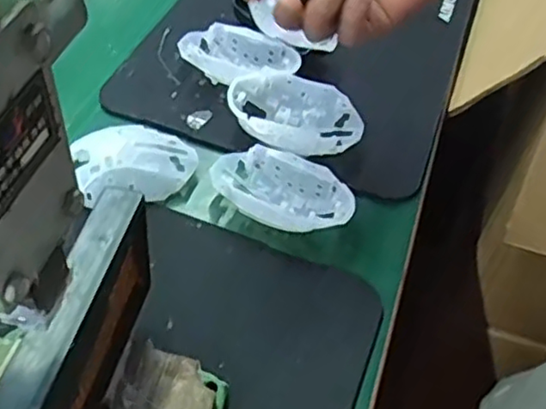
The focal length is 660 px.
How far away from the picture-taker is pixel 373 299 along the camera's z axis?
1.587ft

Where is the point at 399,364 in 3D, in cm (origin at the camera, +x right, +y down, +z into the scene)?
(19.4, 24.6, 100.6)

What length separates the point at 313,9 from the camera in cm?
45.5

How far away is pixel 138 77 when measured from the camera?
608 mm

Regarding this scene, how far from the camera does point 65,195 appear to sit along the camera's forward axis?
231 mm

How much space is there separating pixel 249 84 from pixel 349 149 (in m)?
0.104

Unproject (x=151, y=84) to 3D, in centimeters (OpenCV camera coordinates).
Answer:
(-11.1, -11.0, 60.6)

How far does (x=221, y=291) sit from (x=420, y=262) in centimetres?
50.7

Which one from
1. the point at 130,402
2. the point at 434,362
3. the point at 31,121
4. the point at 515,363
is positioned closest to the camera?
the point at 31,121

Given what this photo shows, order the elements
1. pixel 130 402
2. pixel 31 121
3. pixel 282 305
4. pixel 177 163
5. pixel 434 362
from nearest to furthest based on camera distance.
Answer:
pixel 31 121
pixel 130 402
pixel 282 305
pixel 177 163
pixel 434 362

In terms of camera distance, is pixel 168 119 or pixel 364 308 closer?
pixel 364 308

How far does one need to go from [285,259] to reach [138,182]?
127 mm

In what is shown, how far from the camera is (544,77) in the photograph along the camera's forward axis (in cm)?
62.6

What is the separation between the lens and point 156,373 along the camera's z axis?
39.1 cm

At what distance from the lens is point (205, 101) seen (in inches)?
23.59

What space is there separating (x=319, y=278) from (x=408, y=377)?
0.595m

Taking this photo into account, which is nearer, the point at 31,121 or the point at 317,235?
the point at 31,121

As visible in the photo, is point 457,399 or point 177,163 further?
point 457,399

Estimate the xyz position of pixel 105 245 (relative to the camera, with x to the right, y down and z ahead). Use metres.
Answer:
(-0.084, 0.021, 0.331)

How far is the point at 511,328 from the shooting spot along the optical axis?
32.70 inches

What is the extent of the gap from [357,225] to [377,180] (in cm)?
5.2

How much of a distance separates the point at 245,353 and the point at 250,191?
0.140m

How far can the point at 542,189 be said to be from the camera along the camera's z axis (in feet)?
2.023
